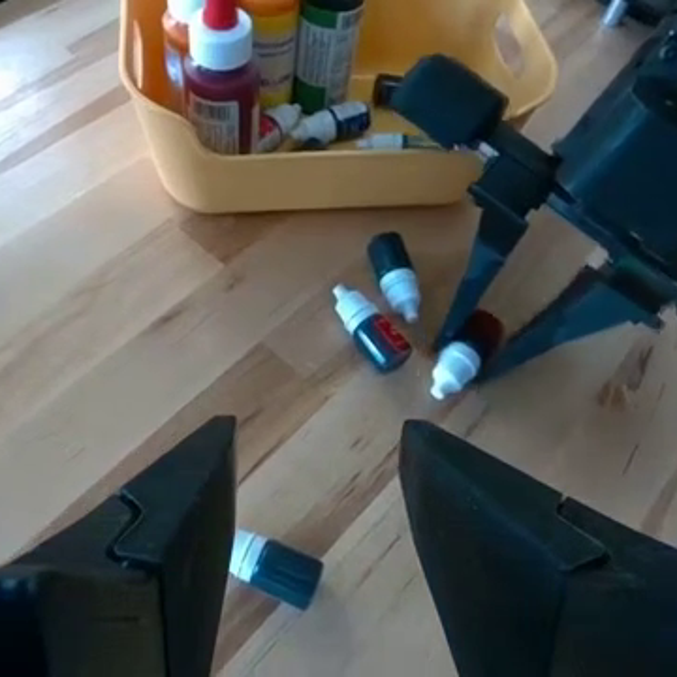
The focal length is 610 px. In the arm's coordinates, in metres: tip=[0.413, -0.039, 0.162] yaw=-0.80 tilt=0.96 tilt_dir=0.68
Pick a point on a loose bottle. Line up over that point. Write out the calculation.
Loose bottle: at (277, 566)
Going straight down, the gripper lands at: (253, 615)
Offset right in the picture ≈ 0.008 m
Offset up in the picture ≈ 0.014 m
Picture right, in the arm's axes = (cos(yaw), sin(yaw)) = (cos(-0.80), sin(-0.80)) = (0.697, -0.717)
Picture up, in the arm's axes = (-sin(yaw), cos(yaw)) = (0.717, 0.697)
Move = offset right · picture right + offset up · picture up = 0.008 · (0.697, -0.717) + 0.014 · (0.717, 0.697) = (0.016, 0.004) m
New position = tip + move = (0.413, -0.039) + (0.016, 0.004) = (0.429, -0.035) m
Length of the move = √(0.016² + 0.004²) = 0.016 m
Lined up before the move (within 0.02 m)? 0.016 < 0.02, so yes
